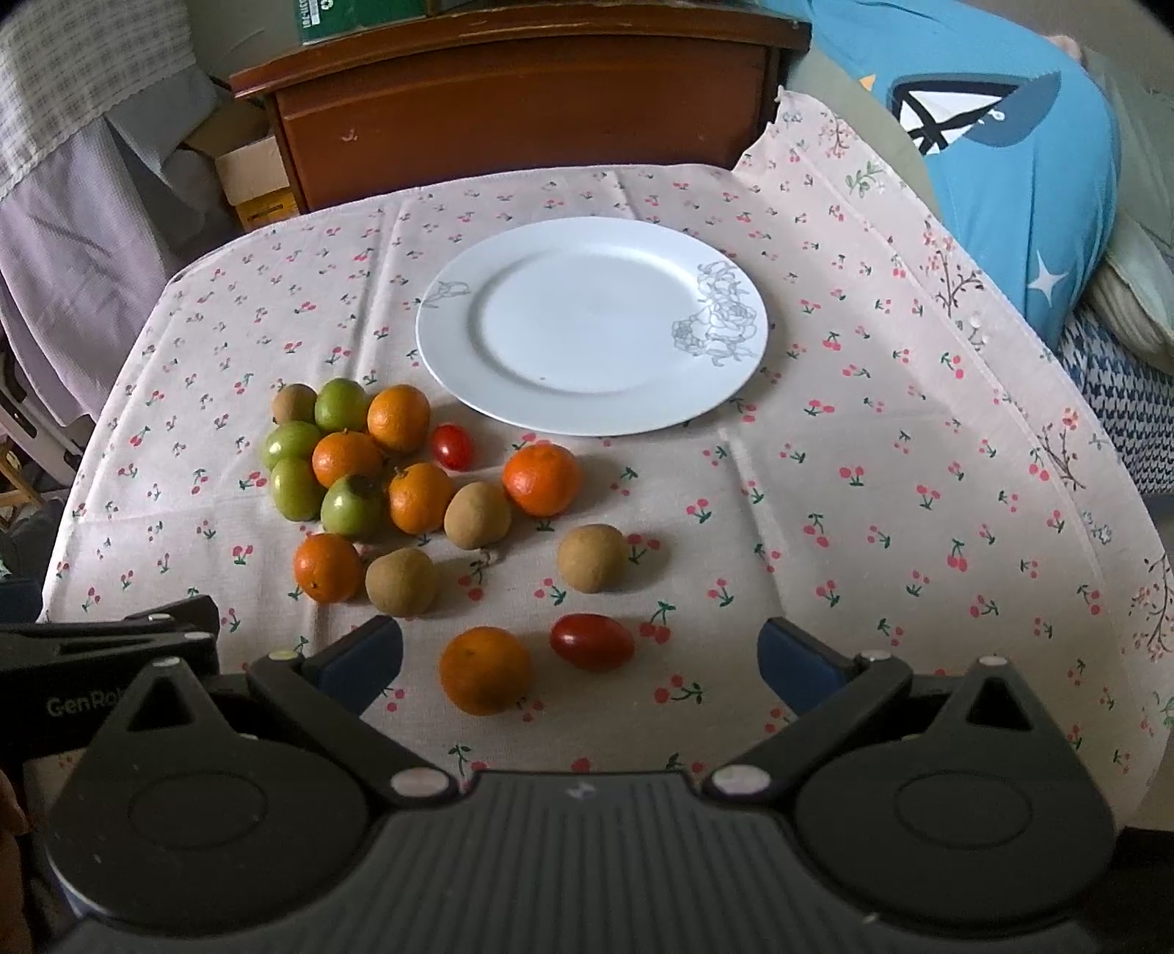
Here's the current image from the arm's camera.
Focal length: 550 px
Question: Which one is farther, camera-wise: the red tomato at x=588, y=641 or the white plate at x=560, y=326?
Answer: white plate

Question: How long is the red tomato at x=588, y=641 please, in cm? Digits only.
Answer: 3.1

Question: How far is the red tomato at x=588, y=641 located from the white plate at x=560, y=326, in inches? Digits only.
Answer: 7.5

